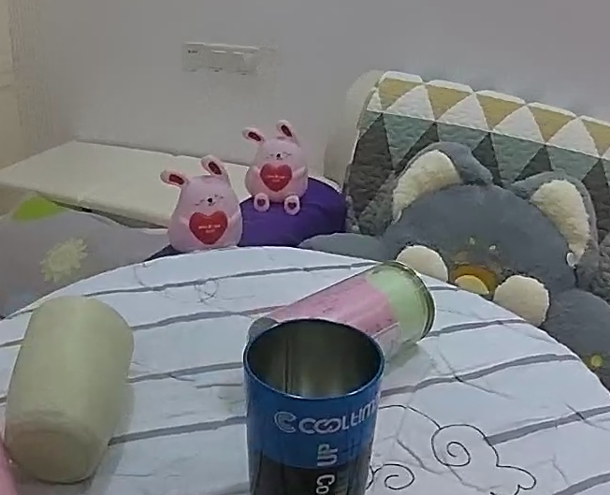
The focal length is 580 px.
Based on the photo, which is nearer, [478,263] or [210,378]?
[210,378]

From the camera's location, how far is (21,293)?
115.0 cm

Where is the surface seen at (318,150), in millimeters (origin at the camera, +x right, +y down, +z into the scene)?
(34, -243, 1425)

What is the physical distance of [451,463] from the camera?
13.15 inches

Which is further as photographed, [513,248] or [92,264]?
[92,264]

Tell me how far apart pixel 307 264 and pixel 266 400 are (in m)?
0.327

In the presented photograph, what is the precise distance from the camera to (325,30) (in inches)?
51.17

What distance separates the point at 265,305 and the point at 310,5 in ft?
3.334

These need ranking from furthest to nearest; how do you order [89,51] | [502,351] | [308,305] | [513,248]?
[89,51] → [513,248] → [502,351] → [308,305]

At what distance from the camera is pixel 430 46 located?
1.196m

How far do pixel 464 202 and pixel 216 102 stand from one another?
0.817 metres

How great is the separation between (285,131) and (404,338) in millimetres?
701

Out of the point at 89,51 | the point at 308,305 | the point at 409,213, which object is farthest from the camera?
the point at 89,51

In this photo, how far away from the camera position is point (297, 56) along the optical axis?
1358 millimetres

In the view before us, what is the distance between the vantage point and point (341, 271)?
1.817ft

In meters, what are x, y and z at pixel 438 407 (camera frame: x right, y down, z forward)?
(0.093, 0.108, 0.382)

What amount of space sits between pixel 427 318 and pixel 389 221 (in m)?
0.623

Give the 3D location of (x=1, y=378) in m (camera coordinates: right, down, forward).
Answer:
(-0.229, 0.091, 0.384)

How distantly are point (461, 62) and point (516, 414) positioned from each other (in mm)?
974

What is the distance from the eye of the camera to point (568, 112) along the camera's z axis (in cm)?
106.4

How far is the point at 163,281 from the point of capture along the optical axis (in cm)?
52.0

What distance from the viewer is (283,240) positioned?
3.200ft

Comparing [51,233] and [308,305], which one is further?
[51,233]
